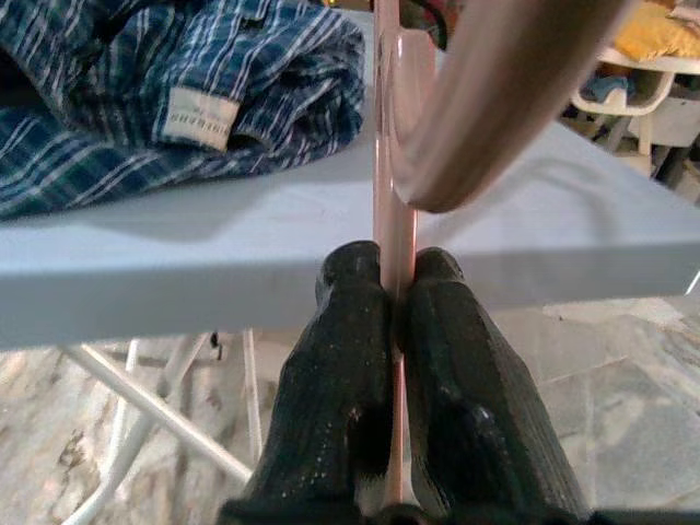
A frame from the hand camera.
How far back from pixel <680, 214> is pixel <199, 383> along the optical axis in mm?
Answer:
758
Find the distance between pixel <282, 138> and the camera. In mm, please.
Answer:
234
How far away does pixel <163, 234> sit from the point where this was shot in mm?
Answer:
184
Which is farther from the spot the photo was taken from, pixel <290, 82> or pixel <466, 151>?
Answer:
pixel <290, 82>
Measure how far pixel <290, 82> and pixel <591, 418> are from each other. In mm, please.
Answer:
1107
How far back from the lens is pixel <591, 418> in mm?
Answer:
1049
